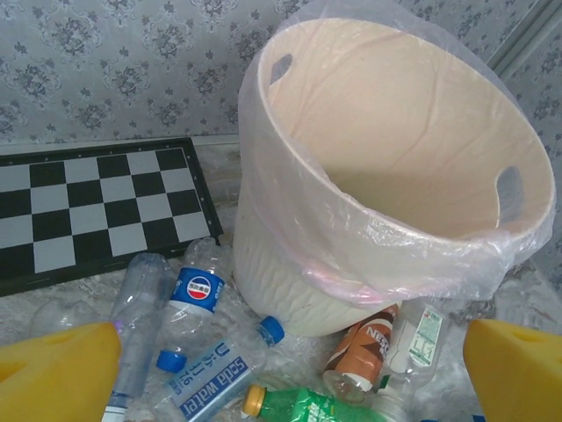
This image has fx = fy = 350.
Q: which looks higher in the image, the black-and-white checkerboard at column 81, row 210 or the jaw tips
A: In the image, the black-and-white checkerboard at column 81, row 210 appears higher than the jaw tips.
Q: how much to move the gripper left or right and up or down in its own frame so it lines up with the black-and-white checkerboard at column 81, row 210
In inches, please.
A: Move the gripper 10.4in left and 4.5in down.
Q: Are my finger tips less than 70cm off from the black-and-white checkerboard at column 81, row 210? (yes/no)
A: Yes
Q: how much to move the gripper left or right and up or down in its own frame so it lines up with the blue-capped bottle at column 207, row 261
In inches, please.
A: Move the gripper 3.9in left and 6.4in down.
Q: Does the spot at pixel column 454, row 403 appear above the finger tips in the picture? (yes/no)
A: No.
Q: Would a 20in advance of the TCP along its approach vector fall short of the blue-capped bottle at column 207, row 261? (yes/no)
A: No
